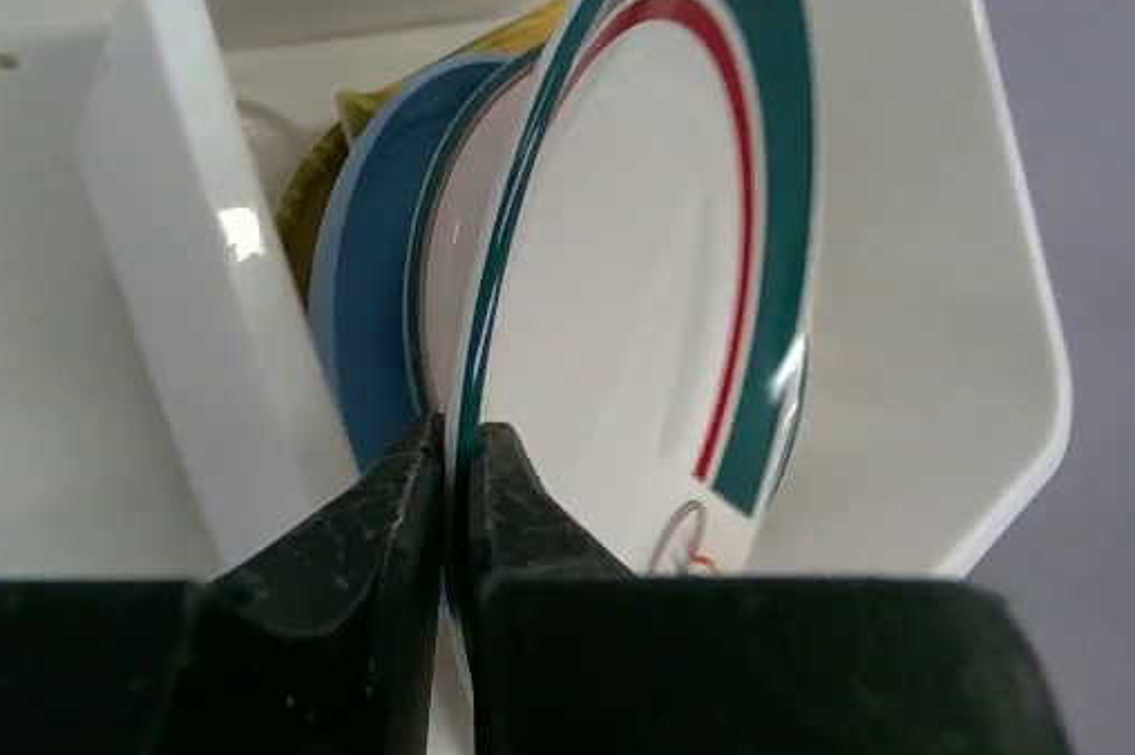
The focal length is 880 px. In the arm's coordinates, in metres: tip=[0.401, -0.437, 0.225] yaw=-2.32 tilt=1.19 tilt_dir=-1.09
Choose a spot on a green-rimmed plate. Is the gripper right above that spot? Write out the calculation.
Green-rimmed plate: at (635, 237)
Where the gripper would land: (122, 470)
Error right in the image ~ 0.060 m
Error up in the image ~ 0.050 m
Image right, in the arm's axes = (cos(yaw), sin(yaw)) = (cos(-2.32), sin(-2.32)) = (-0.681, -0.732)
Image up, in the arm's axes = (-sin(yaw), cos(yaw)) = (0.732, -0.681)
Move = error right * image right + error up * image up = 0.060 * (-0.681, -0.732) + 0.050 * (0.732, -0.681) = (-0.004, -0.078) m
Target = tip + move = (0.401, -0.437) + (-0.004, -0.078) = (0.397, -0.515) m
Length of the move = sqrt((-0.004)**2 + (-0.078)**2) = 0.078 m
Lined up (within 0.02 m)? 0.078 >= 0.02, so no
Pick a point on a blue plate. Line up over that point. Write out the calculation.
Blue plate: at (363, 244)
Where the gripper would land: (122, 470)
Error right in the image ~ 0.031 m
Error up in the image ~ 0.060 m
Image right, in the arm's axes = (cos(yaw), sin(yaw)) = (cos(-2.32), sin(-2.32)) = (-0.681, -0.732)
Image up, in the arm's axes = (-sin(yaw), cos(yaw)) = (0.732, -0.681)
Move = error right * image right + error up * image up = 0.031 * (-0.681, -0.732) + 0.060 * (0.732, -0.681) = (0.023, -0.064) m
Target = tip + move = (0.401, -0.437) + (0.023, -0.064) = (0.424, -0.501) m
Length of the move = sqrt(0.023**2 + (-0.064)**2) = 0.068 m
Lined up to begin with (within 0.02 m)? 0.068 >= 0.02, so no
